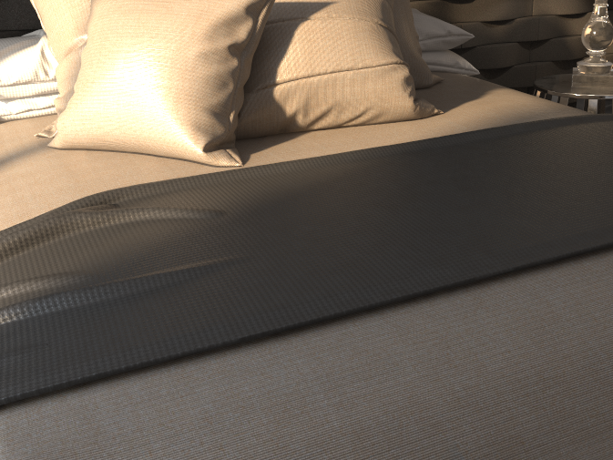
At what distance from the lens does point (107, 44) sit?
6.11 feet

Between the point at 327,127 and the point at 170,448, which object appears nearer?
the point at 170,448

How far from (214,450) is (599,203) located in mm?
875

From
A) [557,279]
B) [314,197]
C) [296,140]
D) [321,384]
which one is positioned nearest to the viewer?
[321,384]

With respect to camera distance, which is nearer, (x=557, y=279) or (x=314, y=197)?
(x=557, y=279)

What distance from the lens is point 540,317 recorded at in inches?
45.4

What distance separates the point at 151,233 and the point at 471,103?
120 centimetres

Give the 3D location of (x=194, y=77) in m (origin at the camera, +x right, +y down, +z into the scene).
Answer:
(-0.24, -0.33, 1.78)

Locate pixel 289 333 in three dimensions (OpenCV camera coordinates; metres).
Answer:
(-0.02, 0.15, 1.12)

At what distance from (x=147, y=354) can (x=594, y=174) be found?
99cm

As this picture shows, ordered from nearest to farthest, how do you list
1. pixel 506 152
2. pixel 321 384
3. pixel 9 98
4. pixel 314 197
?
pixel 321 384
pixel 314 197
pixel 506 152
pixel 9 98

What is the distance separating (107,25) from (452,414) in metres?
1.29

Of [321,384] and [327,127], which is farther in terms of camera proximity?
[327,127]

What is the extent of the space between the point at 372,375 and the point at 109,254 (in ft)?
1.70

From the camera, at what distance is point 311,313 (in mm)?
1127

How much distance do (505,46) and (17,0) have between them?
1.93 meters

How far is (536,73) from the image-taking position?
139 inches

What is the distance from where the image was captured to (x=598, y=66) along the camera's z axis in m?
3.10

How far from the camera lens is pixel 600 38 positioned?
10.1ft

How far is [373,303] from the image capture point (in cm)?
115

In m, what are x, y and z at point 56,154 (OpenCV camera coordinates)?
(-0.59, -0.18, 1.95)

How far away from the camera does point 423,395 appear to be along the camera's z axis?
1.03 meters

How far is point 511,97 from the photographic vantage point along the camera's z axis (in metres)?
2.36
